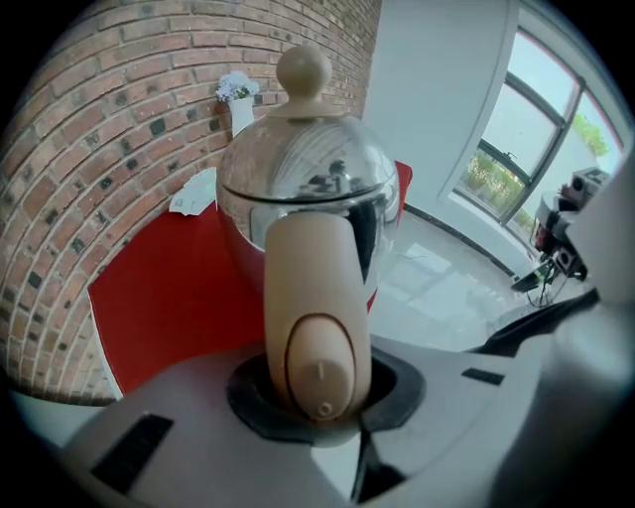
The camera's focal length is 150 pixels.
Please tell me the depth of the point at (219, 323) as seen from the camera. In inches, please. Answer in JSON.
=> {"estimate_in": 7.5}
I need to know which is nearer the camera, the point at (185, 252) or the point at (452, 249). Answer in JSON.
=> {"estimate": "point at (185, 252)"}
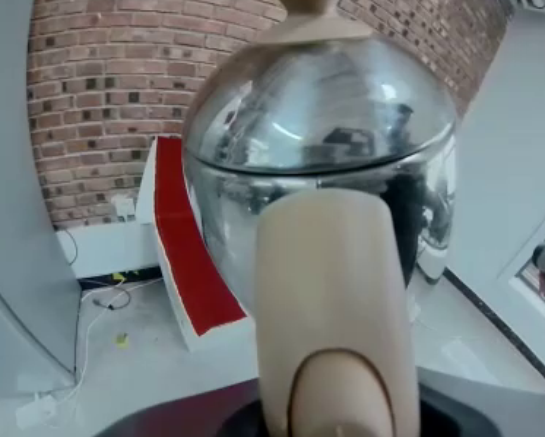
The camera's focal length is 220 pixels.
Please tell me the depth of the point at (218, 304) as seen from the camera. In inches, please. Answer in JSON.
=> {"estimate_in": 28.0}
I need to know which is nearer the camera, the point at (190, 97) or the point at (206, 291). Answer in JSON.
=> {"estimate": "point at (206, 291)"}
